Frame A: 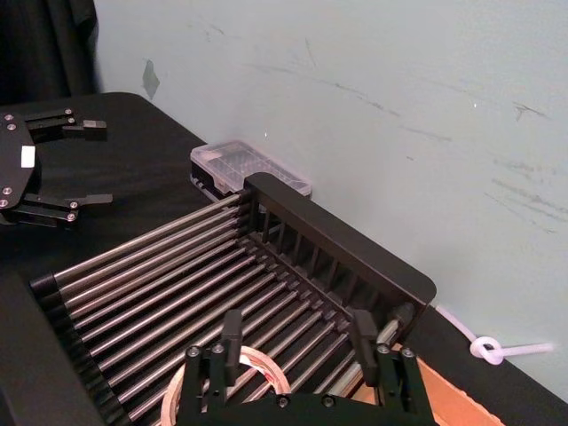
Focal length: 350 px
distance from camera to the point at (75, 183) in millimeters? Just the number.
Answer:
475
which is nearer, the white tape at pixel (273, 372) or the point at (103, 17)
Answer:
white tape at pixel (273, 372)
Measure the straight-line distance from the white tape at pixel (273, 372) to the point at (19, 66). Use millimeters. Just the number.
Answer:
980
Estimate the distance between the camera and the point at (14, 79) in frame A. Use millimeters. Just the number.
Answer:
858
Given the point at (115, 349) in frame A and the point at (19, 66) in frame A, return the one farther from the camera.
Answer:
point at (19, 66) in frame A
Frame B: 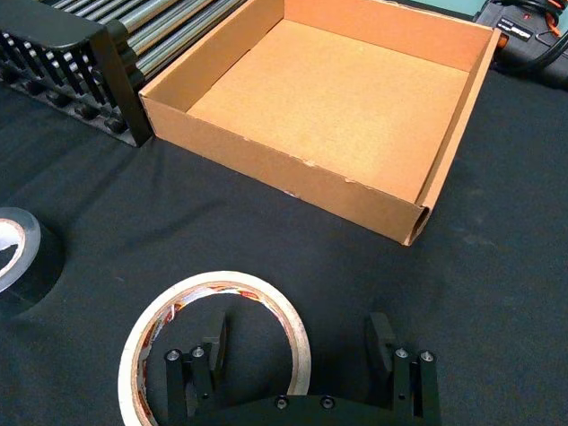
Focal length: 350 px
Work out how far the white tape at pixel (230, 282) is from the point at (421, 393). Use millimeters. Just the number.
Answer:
108
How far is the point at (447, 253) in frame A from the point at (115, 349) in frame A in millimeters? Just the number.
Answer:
319
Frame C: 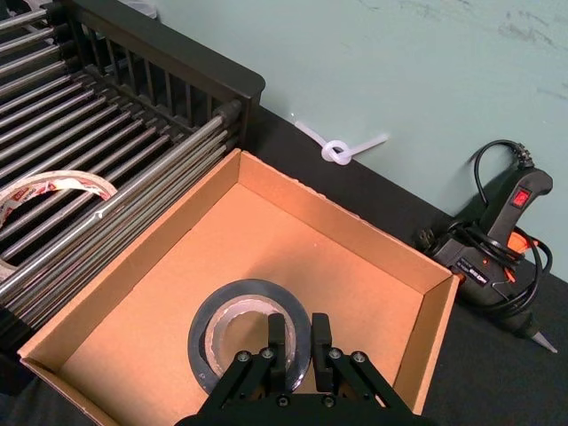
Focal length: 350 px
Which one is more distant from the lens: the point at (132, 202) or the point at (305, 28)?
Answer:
point at (305, 28)
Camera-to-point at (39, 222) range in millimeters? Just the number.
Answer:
264
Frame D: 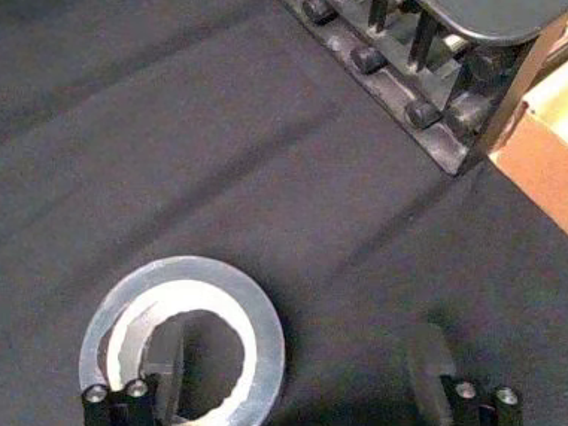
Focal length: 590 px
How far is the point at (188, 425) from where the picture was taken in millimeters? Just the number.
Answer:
170
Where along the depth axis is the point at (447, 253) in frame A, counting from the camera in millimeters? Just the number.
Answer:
348
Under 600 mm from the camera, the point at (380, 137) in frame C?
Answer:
Yes.
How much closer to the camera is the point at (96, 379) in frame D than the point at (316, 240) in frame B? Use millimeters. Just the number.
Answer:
32
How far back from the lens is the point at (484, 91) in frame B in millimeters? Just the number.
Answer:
295
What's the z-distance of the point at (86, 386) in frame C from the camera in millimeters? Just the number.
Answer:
209
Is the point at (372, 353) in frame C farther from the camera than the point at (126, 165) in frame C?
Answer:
No.
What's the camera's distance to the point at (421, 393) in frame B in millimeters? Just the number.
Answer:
139
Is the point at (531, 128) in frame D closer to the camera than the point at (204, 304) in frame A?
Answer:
Yes.
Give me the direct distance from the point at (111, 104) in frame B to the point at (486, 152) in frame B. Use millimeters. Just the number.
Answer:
265
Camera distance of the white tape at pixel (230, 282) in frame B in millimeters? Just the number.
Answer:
197
